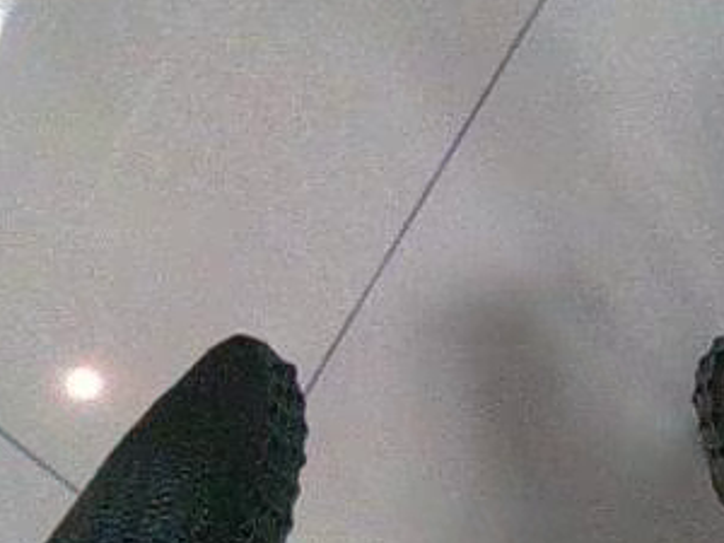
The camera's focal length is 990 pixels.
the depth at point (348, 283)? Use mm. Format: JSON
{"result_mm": 699}

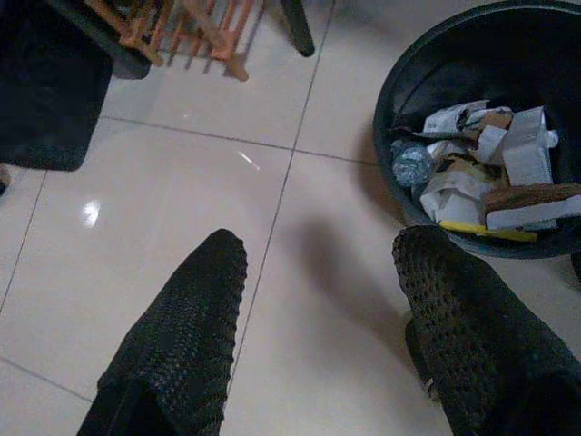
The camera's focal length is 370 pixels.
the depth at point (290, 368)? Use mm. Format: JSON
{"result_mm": 649}

